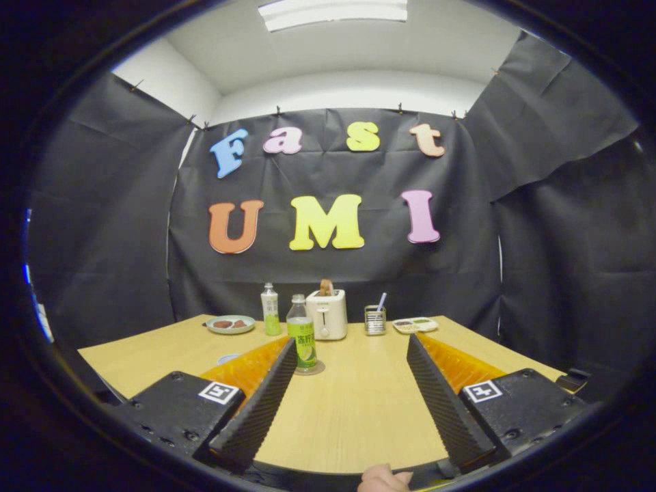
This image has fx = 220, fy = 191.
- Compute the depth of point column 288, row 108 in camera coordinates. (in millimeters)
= 1201
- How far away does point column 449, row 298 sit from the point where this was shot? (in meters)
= 0.876
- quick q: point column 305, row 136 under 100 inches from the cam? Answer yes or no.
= Yes.
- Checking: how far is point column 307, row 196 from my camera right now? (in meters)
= 1.042
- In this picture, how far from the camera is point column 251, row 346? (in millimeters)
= 570
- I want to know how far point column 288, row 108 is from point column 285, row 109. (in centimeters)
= 2.4
